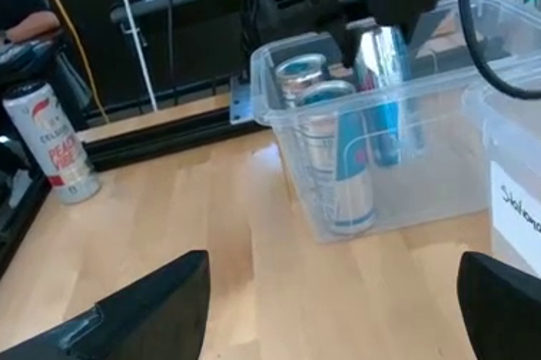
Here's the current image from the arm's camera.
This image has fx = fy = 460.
- What's the distance to the red-white can at pixel (37, 116) from the camera position? Answer in a sentence.
- From the lens, the red-white can at pixel (37, 116) is about 553 mm away.
- teleop here, will the red-white can at pixel (37, 116) fit between the pads at 80 mm open? Answer yes or no.
- yes
- Find the depth of the blue-and-silver soda can at pixel (334, 137). Answer in a sentence.
- The distance between the lens and the blue-and-silver soda can at pixel (334, 137) is 373 mm.
